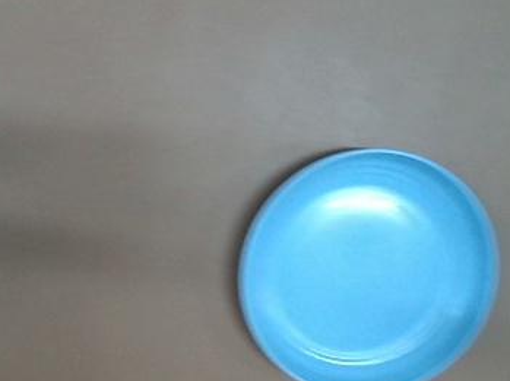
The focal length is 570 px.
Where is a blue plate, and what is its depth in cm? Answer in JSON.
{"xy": [370, 259], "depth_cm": 45.2}
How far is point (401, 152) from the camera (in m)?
0.417
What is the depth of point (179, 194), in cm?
44.6
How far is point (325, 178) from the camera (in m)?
0.436
